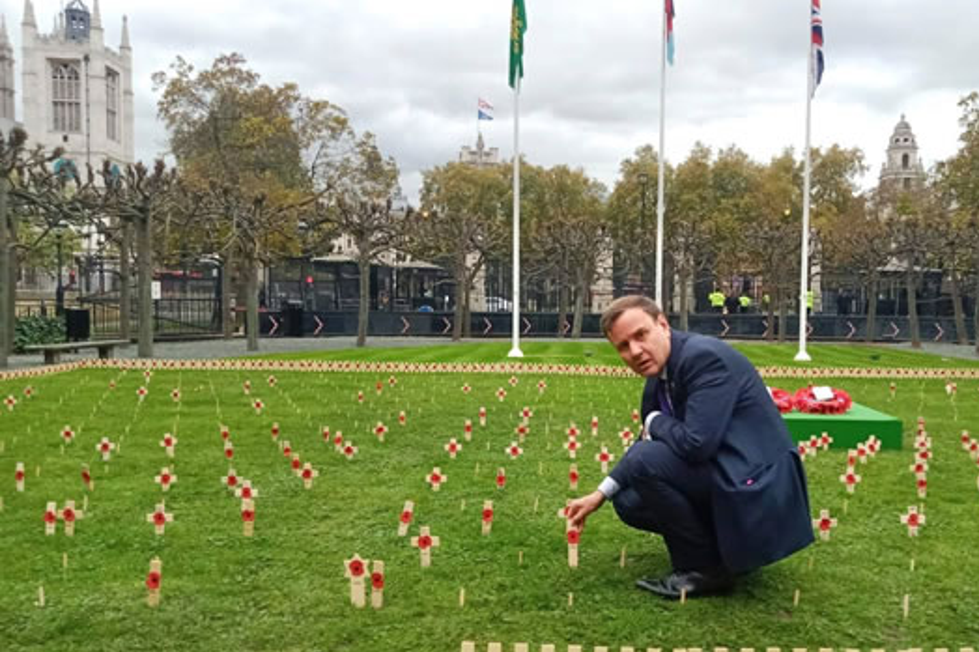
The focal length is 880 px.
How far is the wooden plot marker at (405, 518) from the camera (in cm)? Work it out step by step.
Edge pixels: (408, 500), (402, 536)
Real size parallel to the image plane ≈ 24.6 cm
Size in pixels = sqrt((408 - 402)^2 + (536 - 500)^2) = 36 px
Depth = focal length * real size / size in pixels = 880 * 24.6 / 36 = 601.3 cm
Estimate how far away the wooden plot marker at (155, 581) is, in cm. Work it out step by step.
Edge pixels: (154, 556), (153, 606)
Real size parallel to the image plane ≈ 26.5 cm
Size in pixels = sqrt((154 - 153)^2 + (606 - 556)^2) = 50 px
Depth = focal length * real size / size in pixels = 880 * 26.5 / 50 = 466.4 cm
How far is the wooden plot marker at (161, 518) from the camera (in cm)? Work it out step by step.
Edge pixels: (170, 511), (154, 534)
Real size parallel to the image plane ≈ 19.2 cm
Size in pixels = sqrt((170 - 154)^2 + (534 - 511)^2) = 28 px
Depth = focal length * real size / size in pixels = 880 * 19.2 / 28 = 603.4 cm
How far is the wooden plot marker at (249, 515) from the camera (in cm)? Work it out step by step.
Edge pixels: (248, 498), (248, 536)
Real size parallel to the image plane ≈ 26.6 cm
Size in pixels = 536 - 498 = 38 px
Depth = focal length * real size / size in pixels = 880 * 26.6 / 38 = 616.0 cm
